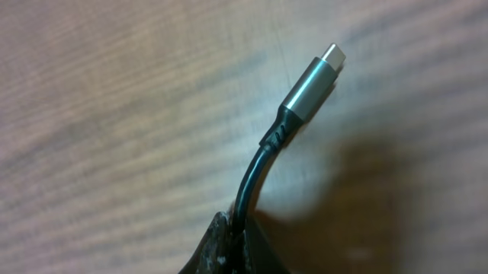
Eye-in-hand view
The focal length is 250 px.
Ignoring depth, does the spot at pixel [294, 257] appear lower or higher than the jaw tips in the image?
lower
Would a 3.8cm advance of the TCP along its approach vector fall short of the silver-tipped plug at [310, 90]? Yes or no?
no
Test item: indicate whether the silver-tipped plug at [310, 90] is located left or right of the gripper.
right
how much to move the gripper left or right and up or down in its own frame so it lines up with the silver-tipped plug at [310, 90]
2.5cm to the right, then 4.9cm up
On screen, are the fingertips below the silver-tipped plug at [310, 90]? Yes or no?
yes
